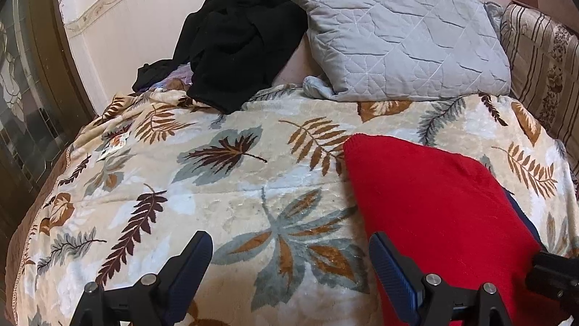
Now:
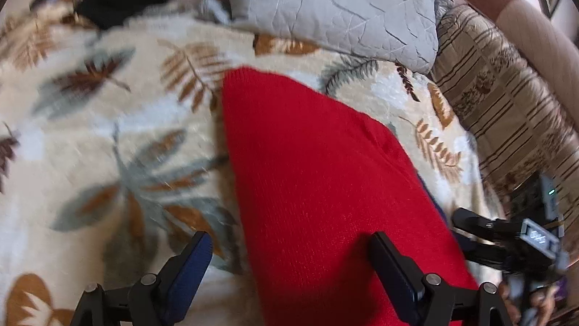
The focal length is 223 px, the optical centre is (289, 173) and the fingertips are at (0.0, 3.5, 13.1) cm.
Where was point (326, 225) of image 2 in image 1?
[425, 246]
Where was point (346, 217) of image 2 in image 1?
[439, 238]
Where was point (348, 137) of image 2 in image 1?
[444, 176]
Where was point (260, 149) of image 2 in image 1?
[381, 197]
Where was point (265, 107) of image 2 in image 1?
[380, 165]
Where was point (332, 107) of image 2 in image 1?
[430, 153]
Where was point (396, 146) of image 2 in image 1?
[486, 175]
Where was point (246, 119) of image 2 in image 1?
[367, 177]
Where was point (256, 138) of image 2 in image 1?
[377, 190]
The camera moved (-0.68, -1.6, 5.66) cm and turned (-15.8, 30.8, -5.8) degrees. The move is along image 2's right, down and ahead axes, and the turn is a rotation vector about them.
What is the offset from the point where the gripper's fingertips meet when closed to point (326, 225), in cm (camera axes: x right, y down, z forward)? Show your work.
Same point in image 1: (425, 246)
Lens distortion: too large to triangulate
Estimated depth: about 11.9 cm
Right of the camera = (x - centre x) * depth / focal length = (326 - 289) * 11.9 / 223 = 2.0 cm
Down from the camera = (y - centre y) * depth / focal length = (225 - 173) * 11.9 / 223 = 2.8 cm
From the fingertips = (right, down, depth) - fingertips = (2.0, 2.8, 11.9) - (0.0, 3.5, 13.1) = (2.0, -0.7, -1.2) cm
Between the fingers? maybe
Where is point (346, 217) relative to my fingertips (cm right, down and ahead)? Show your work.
Same point in image 1: (439, 238)
Lens distortion: too large to triangulate
Estimated depth: about 12.4 cm
Right of the camera = (x - centre x) * depth / focal length = (346 - 289) * 12.4 / 223 = 3.2 cm
Down from the camera = (y - centre y) * depth / focal length = (217 - 173) * 12.4 / 223 = 2.4 cm
From the fingertips = (right, down, depth) - fingertips = (3.2, 2.4, 12.4) - (0.0, 3.5, 13.1) = (3.2, -1.1, -0.7) cm
Between the fingers? maybe
